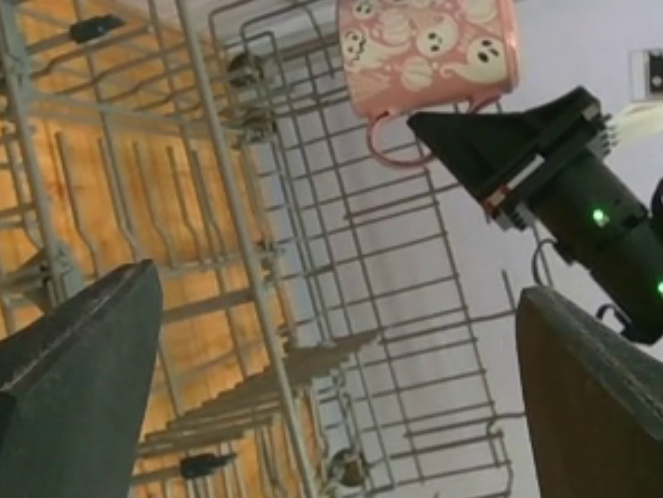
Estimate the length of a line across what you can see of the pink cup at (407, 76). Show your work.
Actual span ≈ 11.3 cm
Edge pixels: (349, 86), (516, 58)
Span in the image = √((516 − 349)² + (86 − 58)²) = 169 px
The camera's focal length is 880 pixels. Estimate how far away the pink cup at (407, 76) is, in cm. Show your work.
Distance = focal length × actual span / span in the image = 880 × 11.3 / 169 = 58.8 cm
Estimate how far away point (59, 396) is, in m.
0.098
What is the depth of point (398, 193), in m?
0.846
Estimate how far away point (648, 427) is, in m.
0.085
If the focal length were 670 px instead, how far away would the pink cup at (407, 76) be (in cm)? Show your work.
Distance = focal length × actual span / span in the image = 670 × 11.3 / 169 = 44.8 cm
